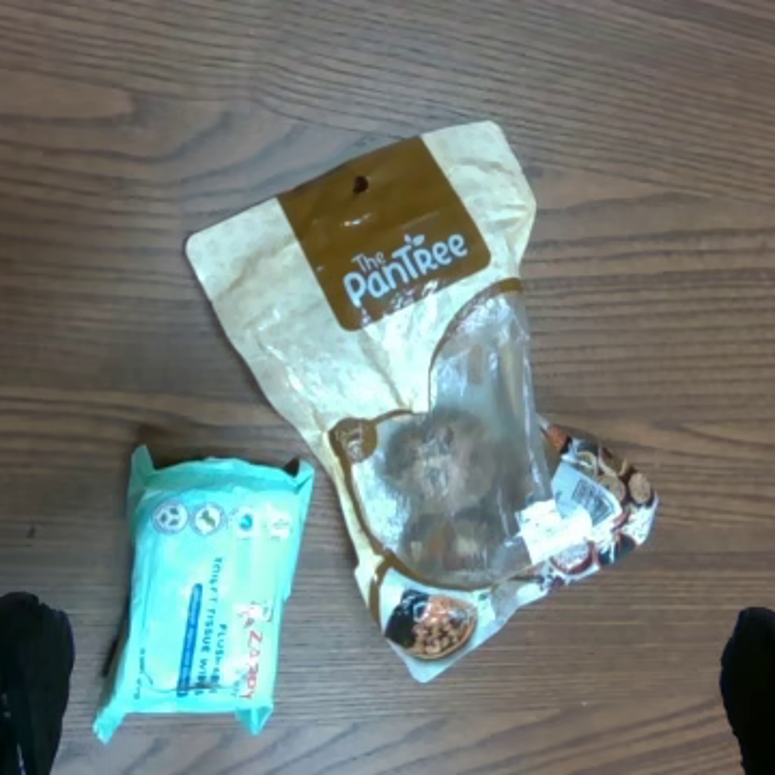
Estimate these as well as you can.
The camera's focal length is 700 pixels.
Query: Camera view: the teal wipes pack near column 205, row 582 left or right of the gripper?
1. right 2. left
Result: 2
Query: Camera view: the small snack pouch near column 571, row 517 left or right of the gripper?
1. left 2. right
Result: 2
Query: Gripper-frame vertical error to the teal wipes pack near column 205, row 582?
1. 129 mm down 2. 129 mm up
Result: 1
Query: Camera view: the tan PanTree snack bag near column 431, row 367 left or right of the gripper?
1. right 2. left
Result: 1
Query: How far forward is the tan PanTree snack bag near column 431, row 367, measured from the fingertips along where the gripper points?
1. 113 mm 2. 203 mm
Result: 2
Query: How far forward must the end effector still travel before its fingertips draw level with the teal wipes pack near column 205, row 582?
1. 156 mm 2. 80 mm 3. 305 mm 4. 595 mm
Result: 1
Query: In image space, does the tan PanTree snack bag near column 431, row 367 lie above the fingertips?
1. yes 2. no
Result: 1
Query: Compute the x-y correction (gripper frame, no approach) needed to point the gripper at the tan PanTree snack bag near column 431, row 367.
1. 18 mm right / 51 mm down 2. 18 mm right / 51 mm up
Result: 1
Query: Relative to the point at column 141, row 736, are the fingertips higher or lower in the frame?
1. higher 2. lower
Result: 1
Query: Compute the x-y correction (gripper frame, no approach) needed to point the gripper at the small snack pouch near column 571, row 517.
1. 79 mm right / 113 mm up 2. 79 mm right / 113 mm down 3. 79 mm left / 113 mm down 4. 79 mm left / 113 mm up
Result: 2
